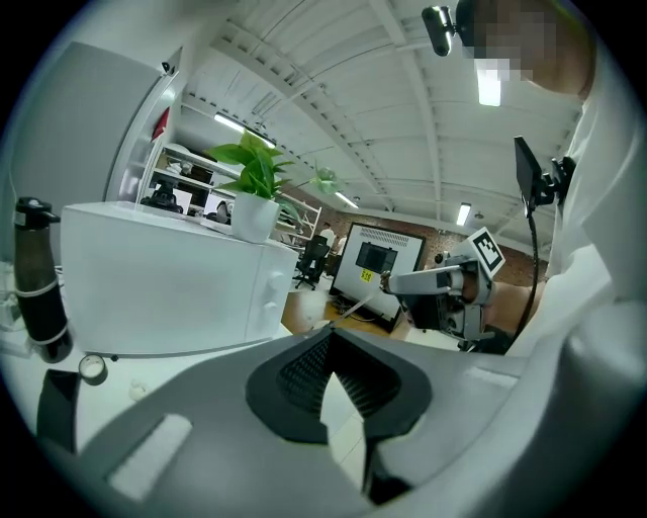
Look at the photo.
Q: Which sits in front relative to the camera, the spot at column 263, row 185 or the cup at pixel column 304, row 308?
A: spot at column 263, row 185
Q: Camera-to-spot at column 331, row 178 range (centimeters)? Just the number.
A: 28.6
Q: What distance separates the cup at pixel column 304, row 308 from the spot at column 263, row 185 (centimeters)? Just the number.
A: 58.3
